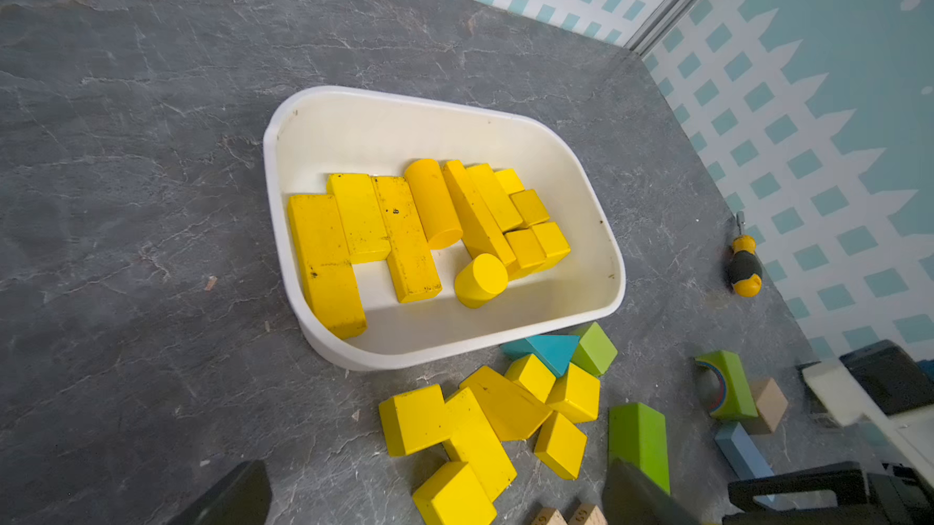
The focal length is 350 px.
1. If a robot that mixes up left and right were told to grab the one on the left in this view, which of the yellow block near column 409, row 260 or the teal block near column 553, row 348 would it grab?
the teal block
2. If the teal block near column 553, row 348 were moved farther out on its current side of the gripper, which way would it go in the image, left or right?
right
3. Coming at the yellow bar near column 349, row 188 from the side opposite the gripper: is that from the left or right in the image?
left
